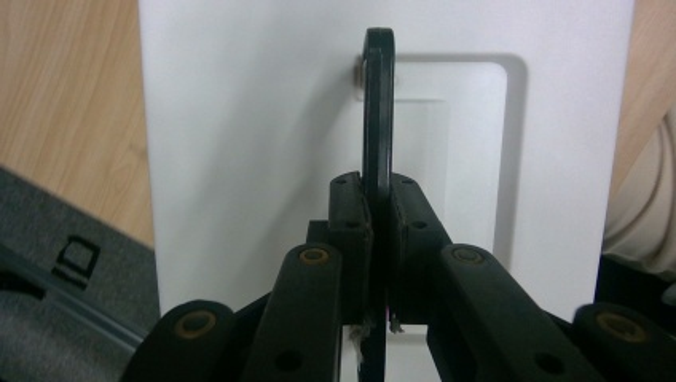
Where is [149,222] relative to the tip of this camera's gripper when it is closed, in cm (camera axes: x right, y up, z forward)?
(-19.8, -2.3, 23.0)

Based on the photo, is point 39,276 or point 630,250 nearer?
point 630,250

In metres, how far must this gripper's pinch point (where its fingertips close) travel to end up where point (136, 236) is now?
0.32

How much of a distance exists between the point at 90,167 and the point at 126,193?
46 millimetres

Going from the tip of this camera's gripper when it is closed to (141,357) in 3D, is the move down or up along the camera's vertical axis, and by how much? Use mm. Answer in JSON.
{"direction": "down", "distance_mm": 18}

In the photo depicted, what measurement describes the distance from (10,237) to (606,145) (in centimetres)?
150.3

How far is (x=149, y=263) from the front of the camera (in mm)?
1065

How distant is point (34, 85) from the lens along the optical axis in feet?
1.12

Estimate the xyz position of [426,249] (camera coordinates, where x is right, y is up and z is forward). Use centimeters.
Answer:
(2.0, -1.3, 7.8)

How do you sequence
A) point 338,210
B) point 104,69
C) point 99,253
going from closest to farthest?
point 338,210 < point 104,69 < point 99,253

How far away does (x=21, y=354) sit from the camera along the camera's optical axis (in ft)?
3.67

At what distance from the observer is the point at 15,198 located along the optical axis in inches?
42.62

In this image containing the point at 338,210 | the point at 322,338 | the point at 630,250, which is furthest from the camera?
the point at 630,250

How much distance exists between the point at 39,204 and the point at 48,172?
3.221 ft

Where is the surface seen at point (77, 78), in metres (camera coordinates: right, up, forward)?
(-0.255, 0.111, 0.336)

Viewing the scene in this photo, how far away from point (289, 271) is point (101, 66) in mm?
369

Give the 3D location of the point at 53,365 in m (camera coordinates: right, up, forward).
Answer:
(-0.921, -0.564, 1.113)

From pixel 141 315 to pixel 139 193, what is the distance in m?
0.93

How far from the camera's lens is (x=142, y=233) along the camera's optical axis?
34.6 cm

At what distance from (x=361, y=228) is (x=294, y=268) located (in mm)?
18

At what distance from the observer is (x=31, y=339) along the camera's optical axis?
3.647 ft

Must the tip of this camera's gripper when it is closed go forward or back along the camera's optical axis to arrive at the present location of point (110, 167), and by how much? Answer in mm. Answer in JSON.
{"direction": "forward", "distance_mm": 229}

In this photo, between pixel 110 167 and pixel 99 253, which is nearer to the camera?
pixel 110 167

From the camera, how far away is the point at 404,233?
0.08m

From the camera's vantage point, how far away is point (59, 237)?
1.09 meters

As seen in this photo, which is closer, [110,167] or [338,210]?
[338,210]

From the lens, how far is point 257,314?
0.07 metres
